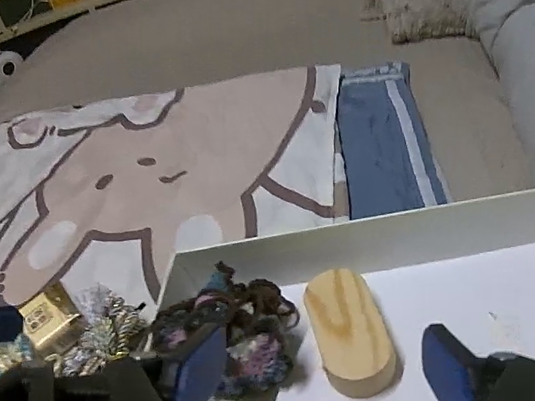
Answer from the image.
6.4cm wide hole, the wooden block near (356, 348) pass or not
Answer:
yep
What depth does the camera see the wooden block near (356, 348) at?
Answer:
29.4cm
